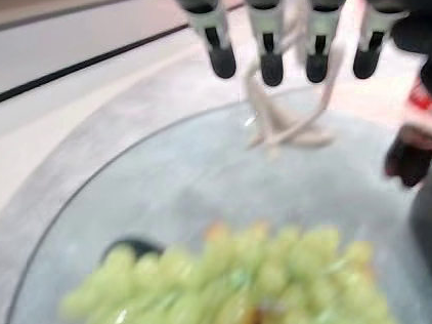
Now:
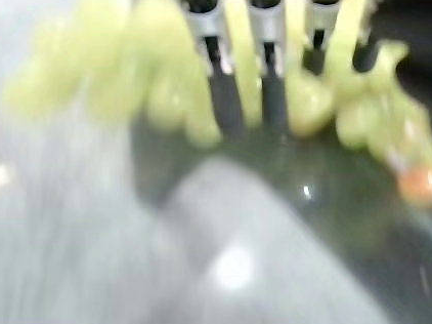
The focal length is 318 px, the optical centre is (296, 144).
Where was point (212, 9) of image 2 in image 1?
on the gripper
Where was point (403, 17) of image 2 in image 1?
on the gripper
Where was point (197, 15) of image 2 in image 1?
on the gripper
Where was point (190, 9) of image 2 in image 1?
on the gripper
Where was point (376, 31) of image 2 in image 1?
on the gripper
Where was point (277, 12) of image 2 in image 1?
on the gripper
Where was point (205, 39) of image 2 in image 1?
on the gripper
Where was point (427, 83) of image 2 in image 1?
on the gripper
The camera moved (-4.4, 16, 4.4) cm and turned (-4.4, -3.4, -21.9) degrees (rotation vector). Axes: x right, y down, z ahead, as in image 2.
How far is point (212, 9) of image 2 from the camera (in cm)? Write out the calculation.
Match in image 1: it moves with the camera, so can't triangulate
Depth ≈ 9.6 cm
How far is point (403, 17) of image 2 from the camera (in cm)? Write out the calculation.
Match in image 1: it moves with the camera, so can't triangulate
Depth ≈ 5.7 cm
